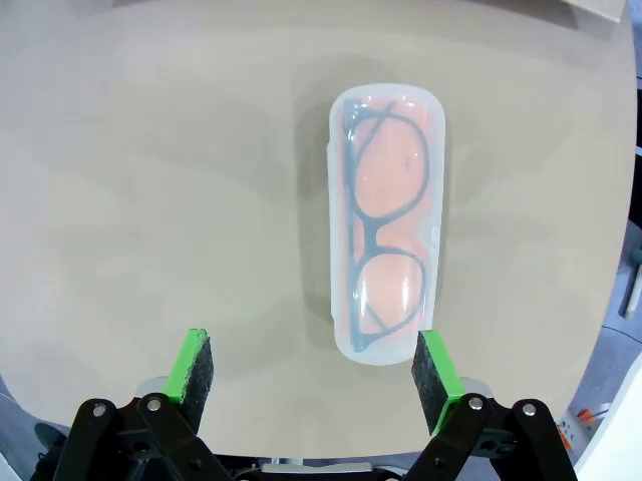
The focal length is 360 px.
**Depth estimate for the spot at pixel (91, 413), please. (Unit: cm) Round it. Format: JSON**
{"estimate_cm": 8}

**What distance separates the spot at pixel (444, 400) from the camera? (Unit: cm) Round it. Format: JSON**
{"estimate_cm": 10}

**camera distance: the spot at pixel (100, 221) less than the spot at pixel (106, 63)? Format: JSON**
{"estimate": false}

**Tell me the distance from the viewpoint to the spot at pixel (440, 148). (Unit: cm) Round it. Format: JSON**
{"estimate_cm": 20}

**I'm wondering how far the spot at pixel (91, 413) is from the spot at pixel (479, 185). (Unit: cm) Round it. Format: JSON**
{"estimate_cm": 22}

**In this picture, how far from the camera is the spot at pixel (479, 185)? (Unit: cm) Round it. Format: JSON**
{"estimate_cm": 21}

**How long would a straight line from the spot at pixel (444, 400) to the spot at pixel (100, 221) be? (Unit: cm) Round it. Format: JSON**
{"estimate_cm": 23}

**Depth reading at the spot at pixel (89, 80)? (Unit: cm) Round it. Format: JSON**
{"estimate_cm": 19}

